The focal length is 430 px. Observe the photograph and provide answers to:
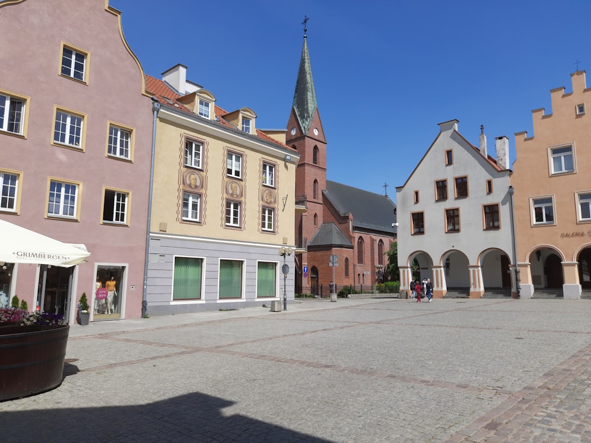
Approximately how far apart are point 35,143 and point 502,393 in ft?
59.2

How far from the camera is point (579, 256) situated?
31406 mm

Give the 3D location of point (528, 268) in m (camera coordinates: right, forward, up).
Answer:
(16.56, 30.84, -3.35)

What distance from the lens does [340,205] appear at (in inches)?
2269

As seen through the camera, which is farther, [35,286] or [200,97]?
[200,97]

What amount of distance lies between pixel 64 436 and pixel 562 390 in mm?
6717

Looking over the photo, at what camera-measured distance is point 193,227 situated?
75.4ft

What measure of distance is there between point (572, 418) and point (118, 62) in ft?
70.9

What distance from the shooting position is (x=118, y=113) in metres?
20.1

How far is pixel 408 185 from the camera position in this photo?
3844 cm

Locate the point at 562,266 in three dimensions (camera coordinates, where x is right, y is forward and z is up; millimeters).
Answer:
(18213, 29500, -3039)

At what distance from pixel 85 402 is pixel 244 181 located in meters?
20.3

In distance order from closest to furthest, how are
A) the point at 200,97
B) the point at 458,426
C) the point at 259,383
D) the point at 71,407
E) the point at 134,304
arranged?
the point at 458,426
the point at 71,407
the point at 259,383
the point at 134,304
the point at 200,97

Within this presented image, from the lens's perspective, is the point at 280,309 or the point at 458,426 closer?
the point at 458,426

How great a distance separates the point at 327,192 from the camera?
58.1m

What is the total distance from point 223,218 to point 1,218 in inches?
429

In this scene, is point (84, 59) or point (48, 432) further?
point (84, 59)

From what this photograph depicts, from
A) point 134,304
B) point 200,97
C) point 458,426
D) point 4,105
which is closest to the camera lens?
point 458,426

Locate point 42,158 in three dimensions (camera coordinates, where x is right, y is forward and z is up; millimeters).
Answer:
(-10103, 17281, 2535)

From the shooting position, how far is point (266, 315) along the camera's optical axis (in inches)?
821

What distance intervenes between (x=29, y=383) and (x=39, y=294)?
12.0 meters

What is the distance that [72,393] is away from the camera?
268 inches

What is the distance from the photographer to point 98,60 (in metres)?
19.7
